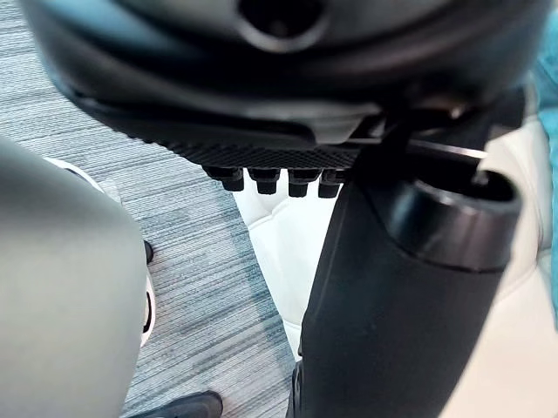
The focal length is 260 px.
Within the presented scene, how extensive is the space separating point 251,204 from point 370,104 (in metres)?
0.438

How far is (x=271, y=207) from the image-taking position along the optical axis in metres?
0.399

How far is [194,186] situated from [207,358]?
0.377 meters

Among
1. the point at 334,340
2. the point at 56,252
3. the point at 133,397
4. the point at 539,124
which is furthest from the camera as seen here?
the point at 133,397

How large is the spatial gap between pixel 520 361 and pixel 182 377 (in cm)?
56.7

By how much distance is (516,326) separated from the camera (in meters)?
0.305

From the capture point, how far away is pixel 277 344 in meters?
0.606

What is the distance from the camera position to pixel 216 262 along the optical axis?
1.931 ft

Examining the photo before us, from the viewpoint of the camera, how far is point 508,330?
29.9 centimetres

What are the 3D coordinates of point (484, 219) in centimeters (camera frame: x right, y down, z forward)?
(3.1, -0.1, 4.2)

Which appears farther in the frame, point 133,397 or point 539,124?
point 133,397

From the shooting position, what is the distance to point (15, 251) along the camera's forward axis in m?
0.101

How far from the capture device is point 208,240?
1.936ft

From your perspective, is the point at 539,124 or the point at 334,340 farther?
the point at 539,124

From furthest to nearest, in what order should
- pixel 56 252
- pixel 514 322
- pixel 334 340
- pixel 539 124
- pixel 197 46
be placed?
1. pixel 539 124
2. pixel 514 322
3. pixel 56 252
4. pixel 334 340
5. pixel 197 46

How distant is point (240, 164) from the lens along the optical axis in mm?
81

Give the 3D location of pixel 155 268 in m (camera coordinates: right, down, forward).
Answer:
(-0.283, 0.095, 0.548)

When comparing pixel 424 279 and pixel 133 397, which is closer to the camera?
pixel 424 279

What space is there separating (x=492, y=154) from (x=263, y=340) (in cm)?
54.8

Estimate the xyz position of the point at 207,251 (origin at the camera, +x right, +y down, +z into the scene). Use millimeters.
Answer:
(-186, 63, 586)

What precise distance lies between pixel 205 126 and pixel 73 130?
2.197 ft

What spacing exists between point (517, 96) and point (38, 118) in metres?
0.745

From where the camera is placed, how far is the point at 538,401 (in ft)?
0.985
